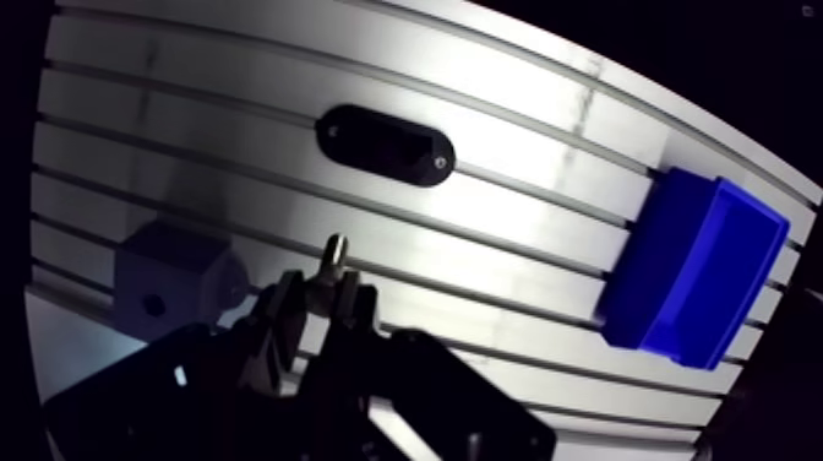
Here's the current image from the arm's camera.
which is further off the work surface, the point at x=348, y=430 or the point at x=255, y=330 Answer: The point at x=348, y=430.
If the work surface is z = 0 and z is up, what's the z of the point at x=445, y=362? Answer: 253 millimeters.
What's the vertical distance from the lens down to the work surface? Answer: 354 millimeters.
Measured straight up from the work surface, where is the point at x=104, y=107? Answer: 0 millimeters.
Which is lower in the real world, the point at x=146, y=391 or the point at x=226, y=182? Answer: The point at x=226, y=182.
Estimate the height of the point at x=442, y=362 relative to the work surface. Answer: 253 millimeters.
